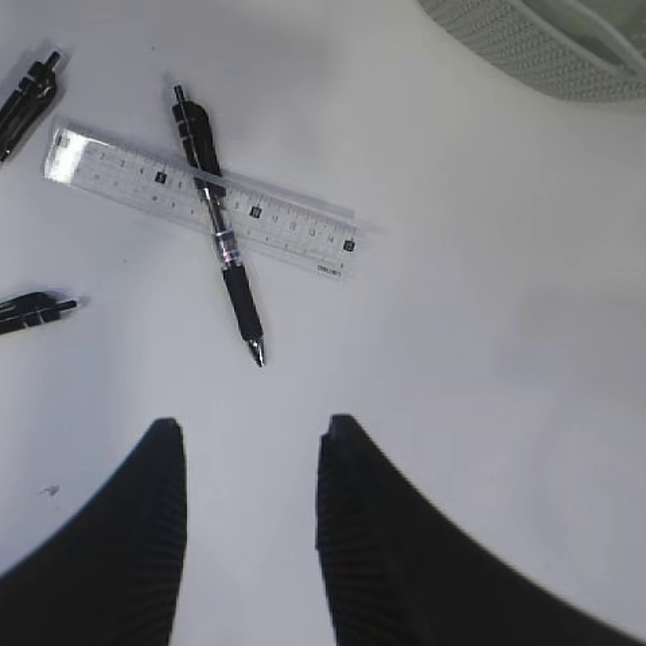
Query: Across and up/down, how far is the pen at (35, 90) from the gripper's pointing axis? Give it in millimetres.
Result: Left: 96 mm / up: 32 mm
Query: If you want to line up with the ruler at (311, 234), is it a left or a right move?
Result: Right
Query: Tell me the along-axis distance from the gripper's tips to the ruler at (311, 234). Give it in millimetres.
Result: 217 mm
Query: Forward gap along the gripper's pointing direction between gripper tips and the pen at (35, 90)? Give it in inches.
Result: 9.0 in
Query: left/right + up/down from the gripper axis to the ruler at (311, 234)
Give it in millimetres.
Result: Right: 36 mm / down: 36 mm
